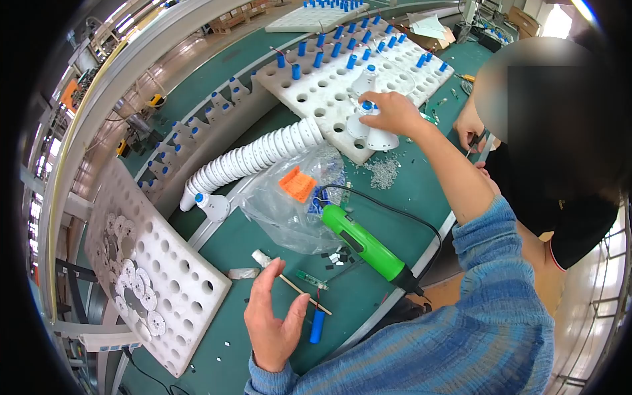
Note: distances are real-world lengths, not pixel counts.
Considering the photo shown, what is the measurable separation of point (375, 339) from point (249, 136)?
1.819 feet

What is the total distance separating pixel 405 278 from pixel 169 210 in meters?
0.567

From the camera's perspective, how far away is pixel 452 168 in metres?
0.248

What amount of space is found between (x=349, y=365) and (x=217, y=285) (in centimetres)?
28.6

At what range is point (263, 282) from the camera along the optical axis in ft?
0.692

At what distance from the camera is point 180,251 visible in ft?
1.169

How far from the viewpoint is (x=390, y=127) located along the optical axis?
30.1 cm

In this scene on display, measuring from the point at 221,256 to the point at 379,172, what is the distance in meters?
0.398

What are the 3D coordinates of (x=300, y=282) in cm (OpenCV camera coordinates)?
(-3.2, 16.3, 36.7)

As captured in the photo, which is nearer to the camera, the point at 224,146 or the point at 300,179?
the point at 300,179

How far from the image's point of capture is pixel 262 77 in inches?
17.75

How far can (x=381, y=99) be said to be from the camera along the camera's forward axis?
12.07 inches

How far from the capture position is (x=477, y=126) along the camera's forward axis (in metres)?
0.348

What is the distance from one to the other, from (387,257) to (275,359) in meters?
0.241

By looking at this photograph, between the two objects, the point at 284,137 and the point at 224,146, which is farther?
the point at 224,146

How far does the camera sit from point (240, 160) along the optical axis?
414 millimetres

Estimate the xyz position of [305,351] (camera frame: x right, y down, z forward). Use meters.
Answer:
(-0.027, 0.294, 0.309)

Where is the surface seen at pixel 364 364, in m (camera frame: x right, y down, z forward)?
(0.057, 0.216, 0.192)

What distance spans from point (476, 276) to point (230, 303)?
0.451 m

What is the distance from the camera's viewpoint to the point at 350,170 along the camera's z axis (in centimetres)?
44.0
